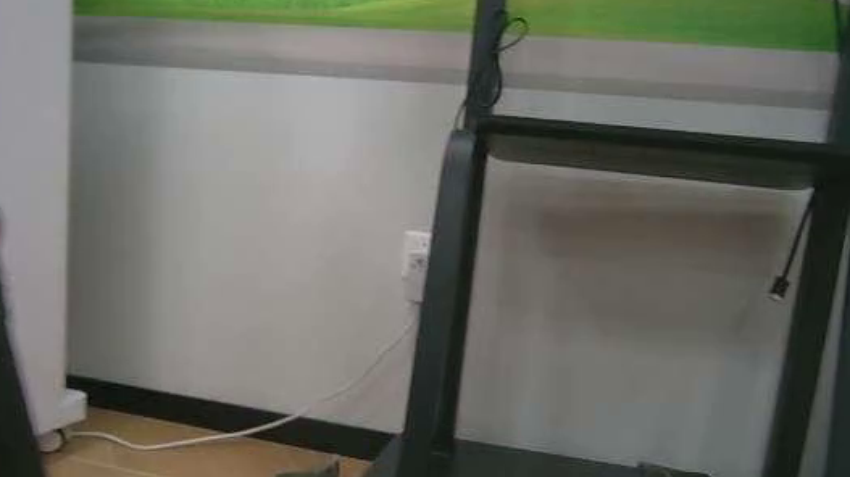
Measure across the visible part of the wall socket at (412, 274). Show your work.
Real size ≈ 12.3 cm
Edges: (410, 300), (418, 231)
Apparent size = √((418 − 410)² + (300 − 231)²) = 69 px
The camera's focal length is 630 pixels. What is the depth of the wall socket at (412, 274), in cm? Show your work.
Distance from the camera = focal length × real size ÷ apparent size = 630 × 12.3 ÷ 69 = 112.3 cm
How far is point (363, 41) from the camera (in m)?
1.095
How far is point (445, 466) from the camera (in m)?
0.971
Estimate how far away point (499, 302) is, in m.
1.107
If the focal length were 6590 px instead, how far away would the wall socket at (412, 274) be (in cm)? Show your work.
Distance from the camera = focal length × real size ÷ apparent size = 6590 × 12.3 ÷ 69 = 1174.7 cm
